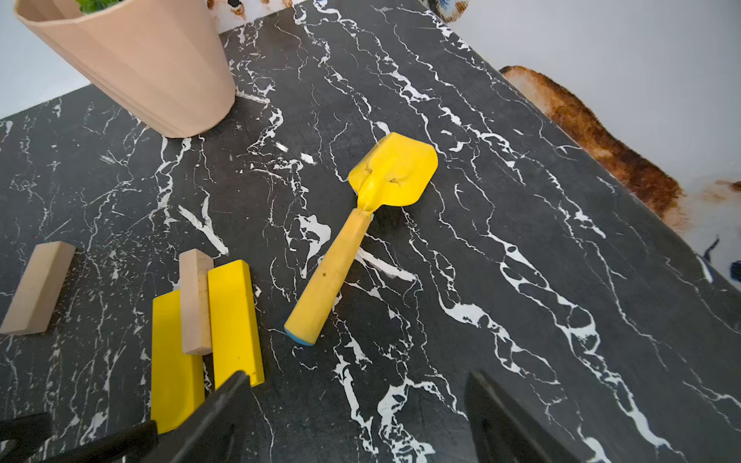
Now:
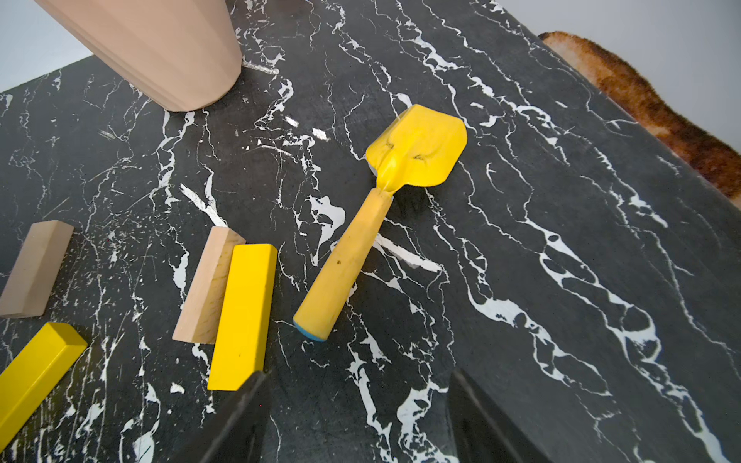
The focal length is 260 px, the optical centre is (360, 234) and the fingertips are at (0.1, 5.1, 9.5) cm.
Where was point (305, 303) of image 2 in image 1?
[295, 312]
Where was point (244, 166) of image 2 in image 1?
[238, 188]
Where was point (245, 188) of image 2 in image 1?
[239, 208]
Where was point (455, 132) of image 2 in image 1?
[427, 158]
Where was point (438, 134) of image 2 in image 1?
[411, 159]
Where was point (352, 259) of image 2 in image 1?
[336, 271]
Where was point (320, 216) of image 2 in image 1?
[308, 233]
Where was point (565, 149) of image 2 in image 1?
[521, 171]
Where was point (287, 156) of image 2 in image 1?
[278, 179]
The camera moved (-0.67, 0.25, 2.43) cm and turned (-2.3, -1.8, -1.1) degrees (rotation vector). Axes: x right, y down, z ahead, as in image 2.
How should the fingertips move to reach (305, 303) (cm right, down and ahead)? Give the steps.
In image 1: (295, 312)
Lens distortion: small
With the camera's turn undone = (295, 312) rotated by (2.3, 1.8, 1.1) degrees = (303, 299)
Parallax in y = 299 - 303 = -4 px, too small to triangulate
Depth by eye ≈ 16.6 cm
Right of the camera ≈ -3.5 cm
Down from the camera ≈ 4.1 cm
Offset = (right, down, depth) - fingertips = (-3.5, 4.1, 16.6) - (0.1, 5.1, 9.5) = (-3.6, -1.0, 7.1) cm
Is that point where the fingertips would close? no
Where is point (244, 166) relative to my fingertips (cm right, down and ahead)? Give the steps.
In image 1: (238, 188)
Lens distortion: small, but non-square pixels can throw off triangulation
Depth by eye ≈ 24.2 cm
Right of the camera ≈ -10.7 cm
Down from the camera ≈ -5.9 cm
Offset = (right, down, depth) - fingertips = (-10.7, -5.9, 24.2) - (0.1, 5.1, 9.5) = (-10.8, -11.0, 14.7) cm
Is that point where the fingertips would close? no
